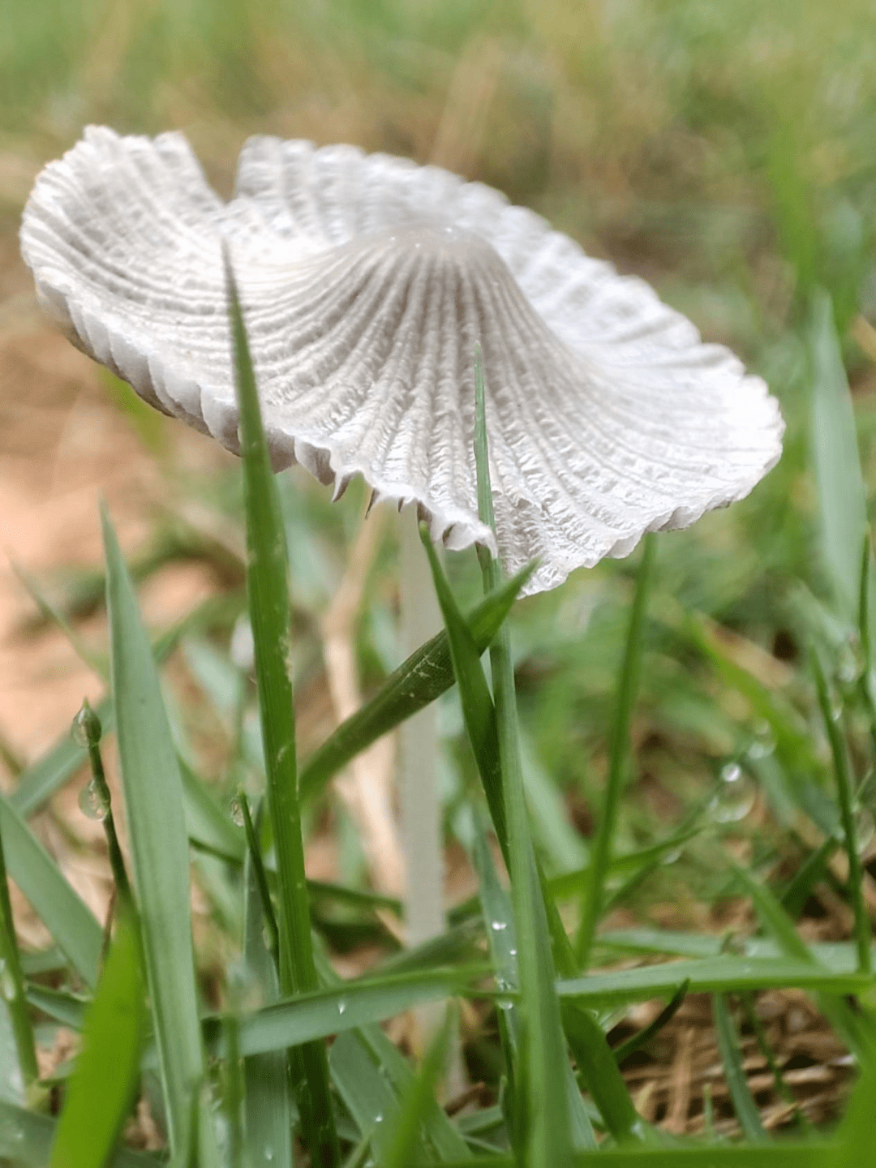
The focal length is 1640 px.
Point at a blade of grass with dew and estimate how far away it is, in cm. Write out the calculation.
Location: (153, 846)
Edges: (106, 514), (204, 1140)
Apparent span = √((204 − 106)² + (1140 − 514)²) = 634 px
True span ≈ 3.1 cm
Distance from the camera = focal length × true span / apparent span = 1640 × 3.1 / 634 = 8.0 cm
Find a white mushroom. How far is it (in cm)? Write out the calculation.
Location: (401, 355)
Edges: (39, 180), (727, 501)
Apparent span = √((727 − 39)² + (501 − 180)²) = 759 px
True span ≈ 4.6 cm
Distance from the camera = focal length × true span / apparent span = 1640 × 4.6 / 759 = 9.9 cm
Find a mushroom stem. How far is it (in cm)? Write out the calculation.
Location: (419, 753)
Edges: (413, 507), (423, 938)
Apparent span = √((423 − 413)² + (938 − 507)²) = 431 px
True span ≈ 2.7 cm
Distance from the camera = focal length × true span / apparent span = 1640 × 2.7 / 431 = 10.3 cm
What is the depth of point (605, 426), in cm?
10.1
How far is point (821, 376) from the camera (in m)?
0.131
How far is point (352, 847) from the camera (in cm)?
12.4
